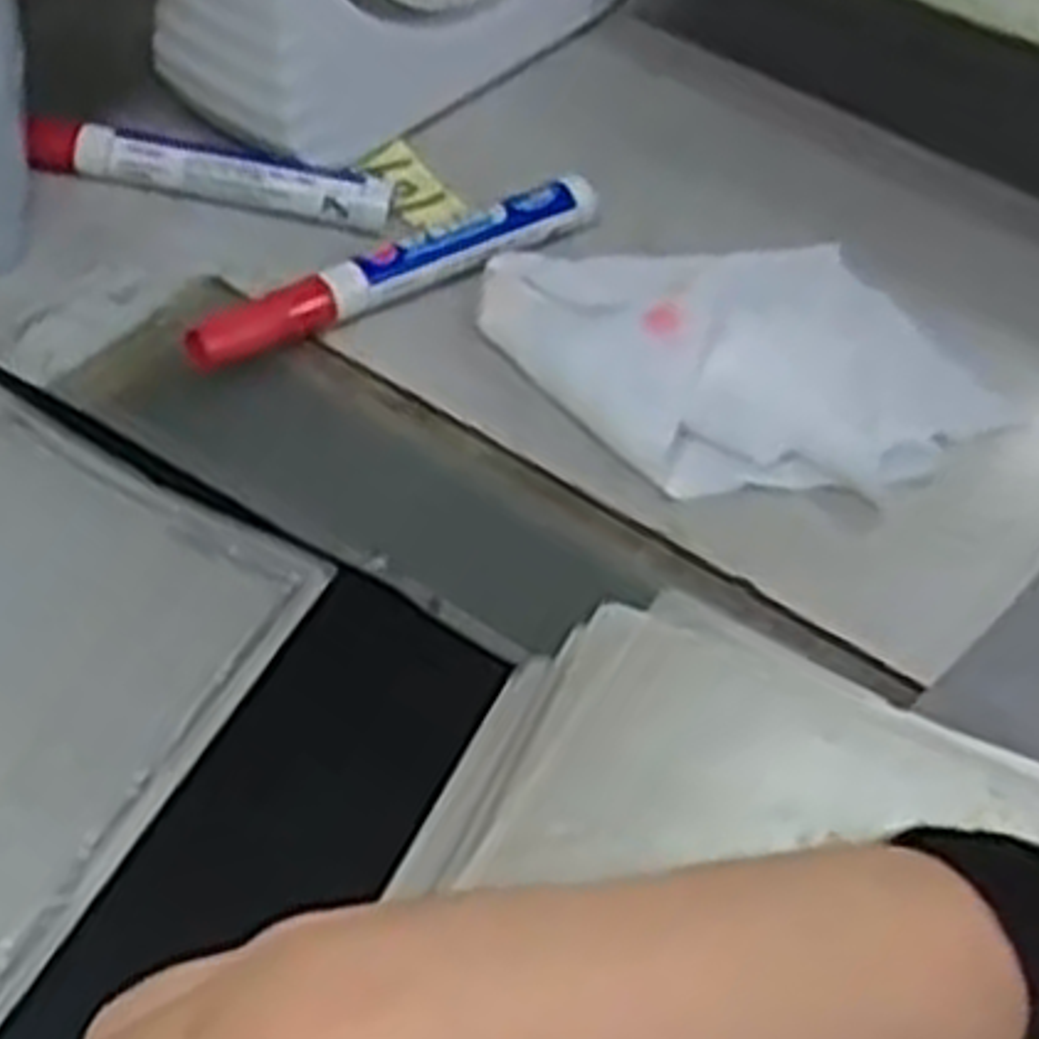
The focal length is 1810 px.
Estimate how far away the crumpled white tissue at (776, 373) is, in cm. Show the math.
Edge pixels: (520, 373), (977, 373)
Actual span ≈ 12.9 cm
Apparent span = 977 - 520 = 457 px
Distance from the camera = focal length × actual span / apparent span = 1810 × 12.9 / 457 = 51.1 cm
